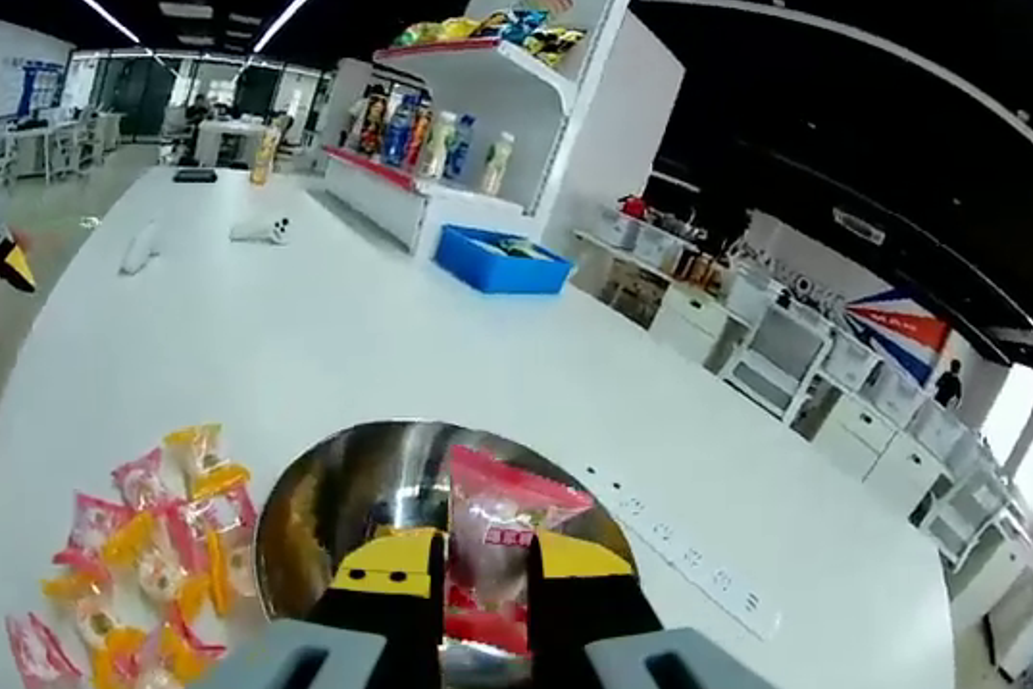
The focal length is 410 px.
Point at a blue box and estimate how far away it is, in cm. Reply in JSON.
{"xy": [487, 270], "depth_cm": 80.5}
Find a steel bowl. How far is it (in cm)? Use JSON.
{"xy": [376, 476], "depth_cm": 23.2}
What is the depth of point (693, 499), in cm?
40.9
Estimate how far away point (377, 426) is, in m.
0.238
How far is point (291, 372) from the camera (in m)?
0.391
